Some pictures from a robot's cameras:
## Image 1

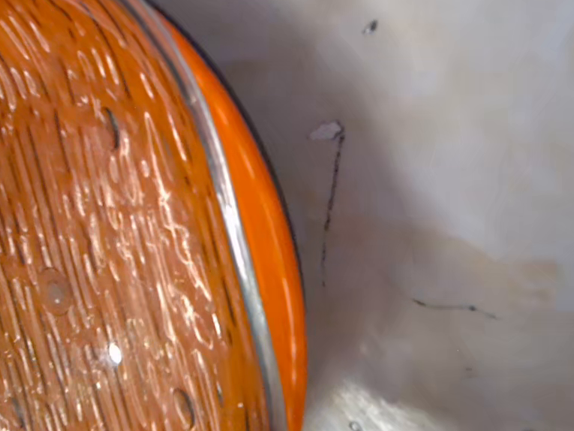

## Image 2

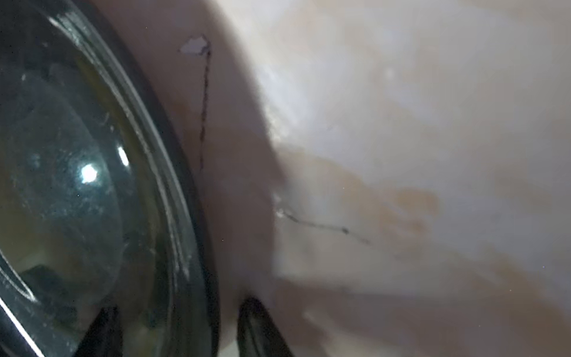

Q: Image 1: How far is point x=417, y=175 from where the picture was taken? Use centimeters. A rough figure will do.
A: Roughly 11 centimeters
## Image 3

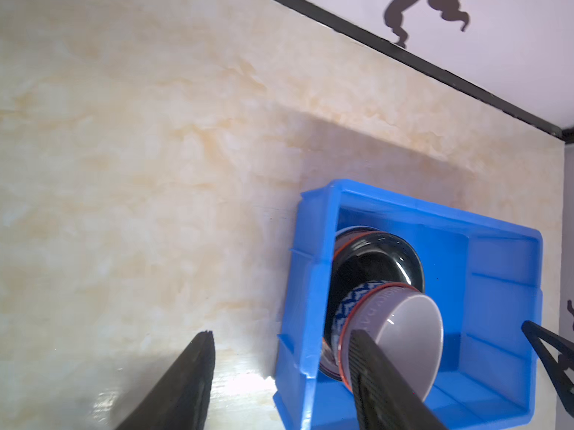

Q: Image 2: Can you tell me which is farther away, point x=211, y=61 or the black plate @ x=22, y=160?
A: The black plate @ x=22, y=160
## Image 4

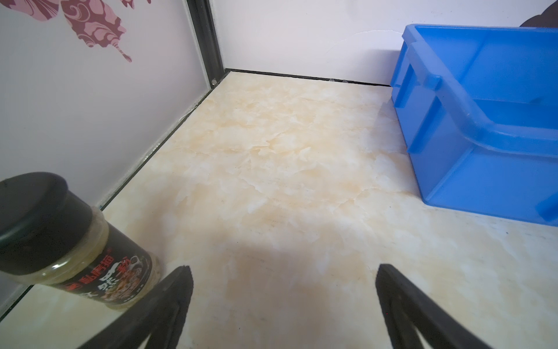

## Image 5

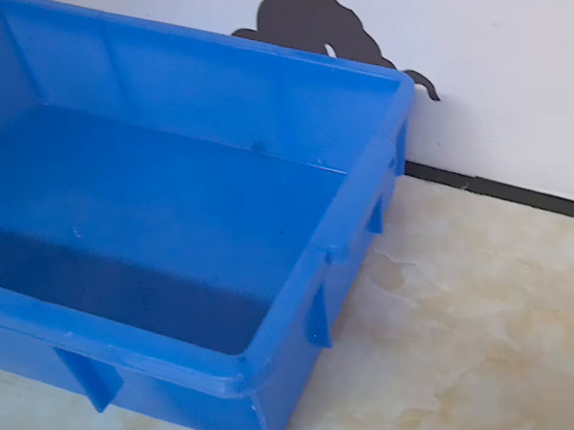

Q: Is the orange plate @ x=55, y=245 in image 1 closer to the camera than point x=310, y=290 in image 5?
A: Yes
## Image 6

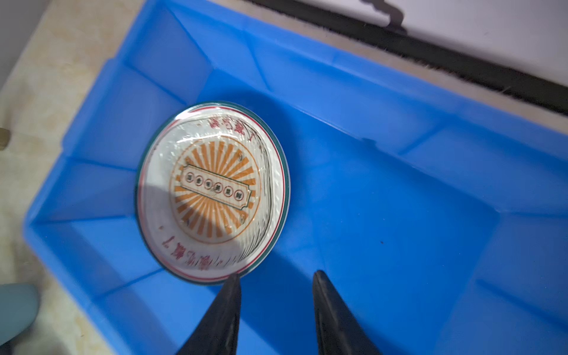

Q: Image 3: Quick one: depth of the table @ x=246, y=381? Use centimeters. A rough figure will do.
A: Roughly 30 centimeters
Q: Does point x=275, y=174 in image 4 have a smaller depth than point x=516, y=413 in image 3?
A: Yes
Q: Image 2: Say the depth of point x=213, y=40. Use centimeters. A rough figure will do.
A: Roughly 8 centimeters
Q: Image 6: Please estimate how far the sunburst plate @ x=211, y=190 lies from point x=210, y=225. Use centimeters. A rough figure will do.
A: Roughly 4 centimeters
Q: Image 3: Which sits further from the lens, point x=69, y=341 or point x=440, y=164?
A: Point x=440, y=164
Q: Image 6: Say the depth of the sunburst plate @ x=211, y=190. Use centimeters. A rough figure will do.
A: Roughly 22 centimeters
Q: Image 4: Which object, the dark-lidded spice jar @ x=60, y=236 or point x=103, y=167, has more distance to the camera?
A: Point x=103, y=167
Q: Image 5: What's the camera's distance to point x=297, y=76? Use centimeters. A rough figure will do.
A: Roughly 42 centimeters
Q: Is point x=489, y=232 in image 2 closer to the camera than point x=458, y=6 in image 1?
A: Yes
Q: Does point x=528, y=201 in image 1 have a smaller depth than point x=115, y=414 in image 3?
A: Yes
